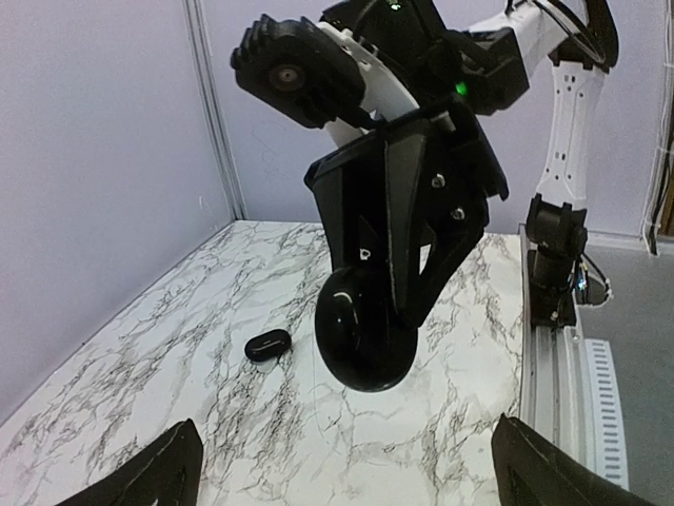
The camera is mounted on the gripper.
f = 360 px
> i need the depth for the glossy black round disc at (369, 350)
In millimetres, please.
118 mm
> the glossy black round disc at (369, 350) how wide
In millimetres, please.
29 mm
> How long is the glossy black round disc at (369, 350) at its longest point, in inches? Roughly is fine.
2 in
